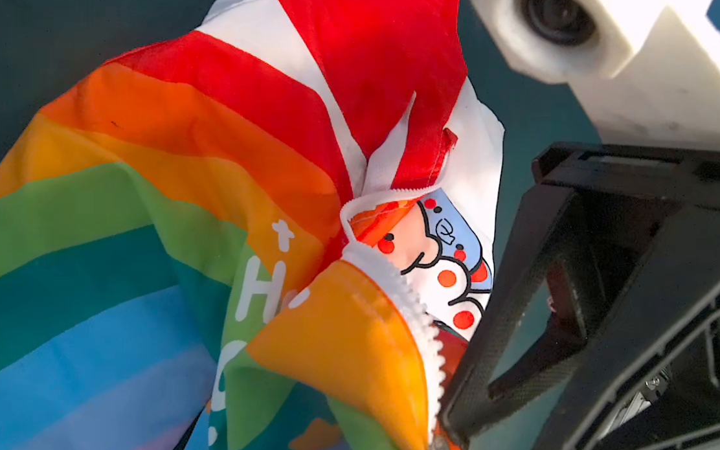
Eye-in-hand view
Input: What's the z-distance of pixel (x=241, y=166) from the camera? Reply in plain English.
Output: I'd estimate 248 mm.
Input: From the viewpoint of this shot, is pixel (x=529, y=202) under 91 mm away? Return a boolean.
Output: false
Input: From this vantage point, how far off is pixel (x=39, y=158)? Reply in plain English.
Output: 240 mm.
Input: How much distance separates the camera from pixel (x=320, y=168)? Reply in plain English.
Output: 265 mm.
